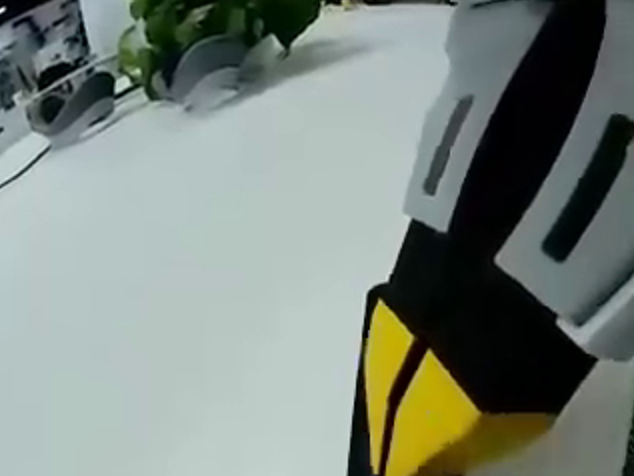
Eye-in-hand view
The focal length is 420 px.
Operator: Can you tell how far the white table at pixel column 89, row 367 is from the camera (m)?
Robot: 0.195m
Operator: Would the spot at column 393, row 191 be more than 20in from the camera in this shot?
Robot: no
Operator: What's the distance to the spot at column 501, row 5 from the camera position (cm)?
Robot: 7.6cm
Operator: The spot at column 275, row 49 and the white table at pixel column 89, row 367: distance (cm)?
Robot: 53.7cm
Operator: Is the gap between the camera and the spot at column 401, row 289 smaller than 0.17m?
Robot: yes
